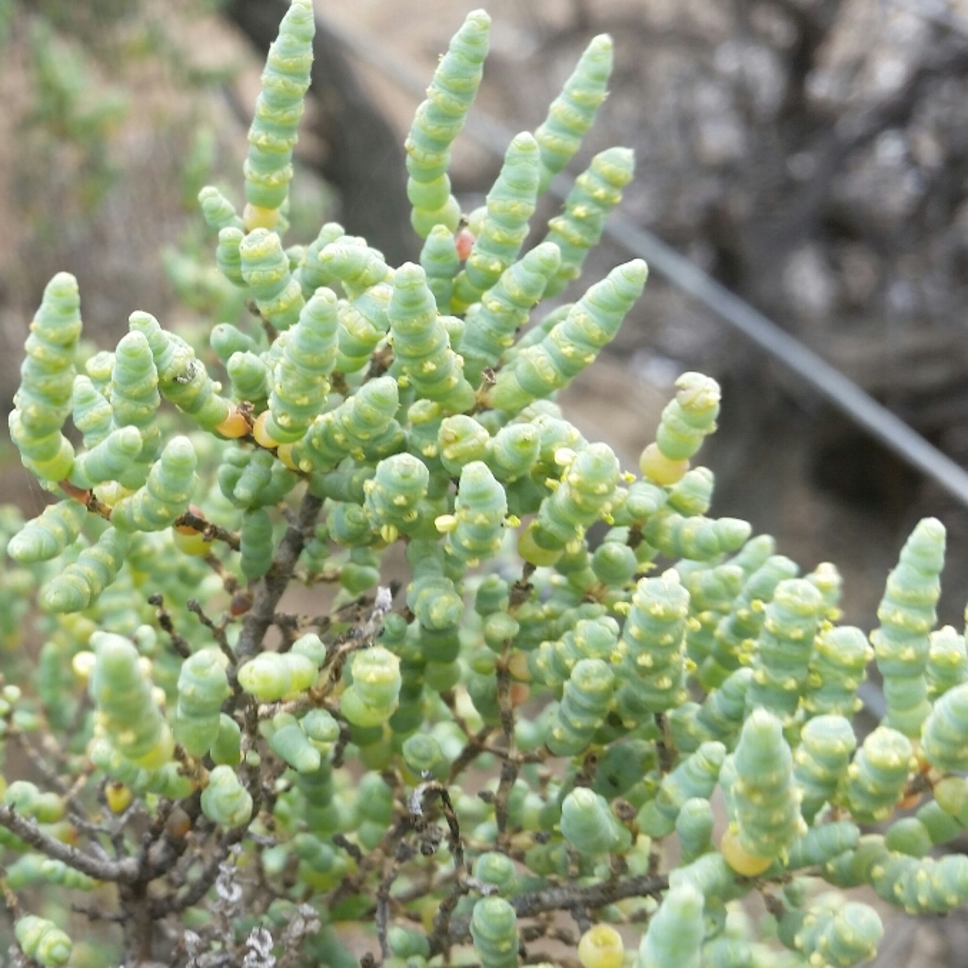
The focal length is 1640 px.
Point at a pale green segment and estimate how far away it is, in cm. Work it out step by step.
Pixel: (445, 125)
Edge pixels: (419, 233), (473, 10)
Span in pixels = √((473 - 419)² + (233 - 10)²) = 229 px
Physical span ≈ 2.3 cm
Distance from the camera = focal length × physical span / span in pixels = 1640 × 2.3 / 229 = 16.5 cm
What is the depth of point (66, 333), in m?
0.139
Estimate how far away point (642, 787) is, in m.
0.167
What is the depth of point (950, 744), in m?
0.141
